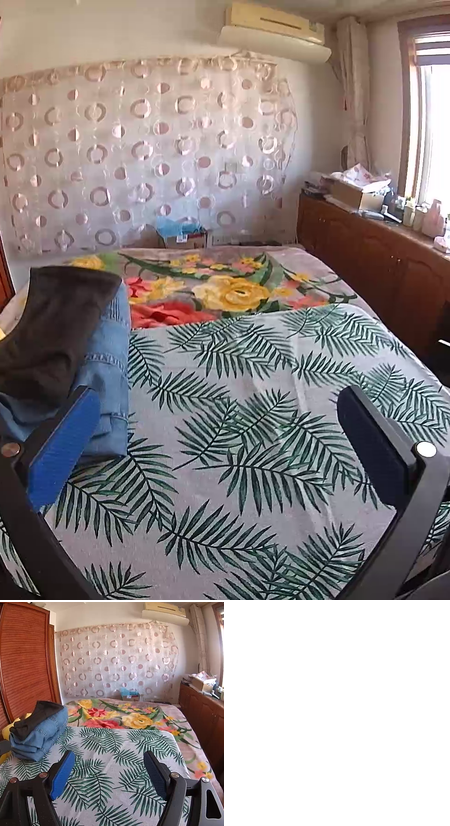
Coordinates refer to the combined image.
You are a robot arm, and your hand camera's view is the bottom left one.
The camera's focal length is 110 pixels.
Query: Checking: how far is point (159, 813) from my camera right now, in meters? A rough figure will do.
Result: I'd say 0.19 m.
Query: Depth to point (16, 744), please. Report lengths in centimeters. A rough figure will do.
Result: That's 28 cm.
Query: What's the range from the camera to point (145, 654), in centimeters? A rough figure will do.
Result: Around 175 cm.
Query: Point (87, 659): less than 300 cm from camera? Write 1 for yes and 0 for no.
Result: 1
